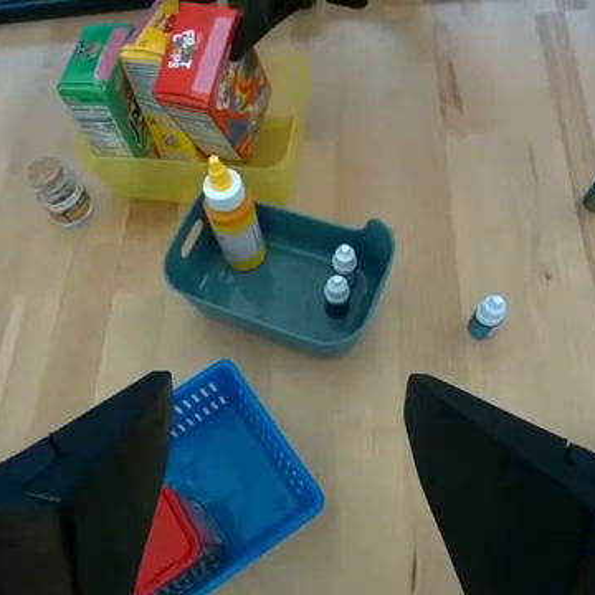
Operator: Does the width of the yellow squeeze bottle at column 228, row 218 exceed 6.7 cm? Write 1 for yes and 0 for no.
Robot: 0
